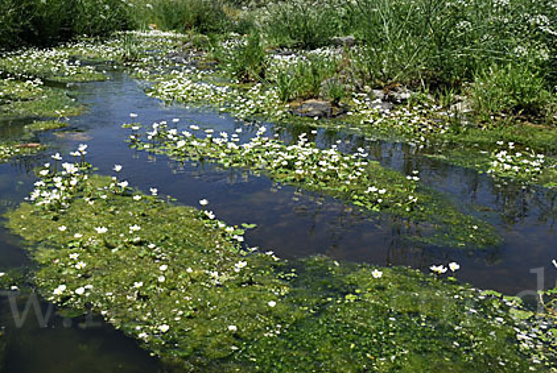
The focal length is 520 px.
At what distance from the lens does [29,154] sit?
18.4ft

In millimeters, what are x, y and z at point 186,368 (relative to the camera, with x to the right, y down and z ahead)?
(-476, 945, 2646)

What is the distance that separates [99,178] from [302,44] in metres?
11.0

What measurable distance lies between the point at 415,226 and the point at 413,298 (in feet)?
3.96

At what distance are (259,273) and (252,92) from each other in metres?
6.71

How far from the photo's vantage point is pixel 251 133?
289 inches

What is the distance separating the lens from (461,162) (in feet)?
21.2

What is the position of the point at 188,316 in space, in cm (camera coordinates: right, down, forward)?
(-54, 78, 305)

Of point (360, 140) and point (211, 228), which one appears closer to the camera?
point (211, 228)

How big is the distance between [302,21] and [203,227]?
37.6 ft

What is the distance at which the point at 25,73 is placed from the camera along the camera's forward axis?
33.6 ft

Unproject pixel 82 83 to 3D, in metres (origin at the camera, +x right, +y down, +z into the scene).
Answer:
(-3.89, -2.04, 10.04)

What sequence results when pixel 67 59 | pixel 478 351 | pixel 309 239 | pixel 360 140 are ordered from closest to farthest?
pixel 478 351, pixel 309 239, pixel 360 140, pixel 67 59

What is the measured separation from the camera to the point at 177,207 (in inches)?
179

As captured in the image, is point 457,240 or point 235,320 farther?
point 457,240

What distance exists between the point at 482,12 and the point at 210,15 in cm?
1327

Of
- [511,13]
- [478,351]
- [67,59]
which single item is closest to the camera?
[478,351]

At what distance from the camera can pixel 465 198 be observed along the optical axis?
532cm

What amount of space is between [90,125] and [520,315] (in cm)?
583

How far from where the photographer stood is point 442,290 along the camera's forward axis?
3.54 m

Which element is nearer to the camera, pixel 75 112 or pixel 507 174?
pixel 507 174

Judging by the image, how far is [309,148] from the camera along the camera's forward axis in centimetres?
627

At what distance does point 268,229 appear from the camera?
168 inches
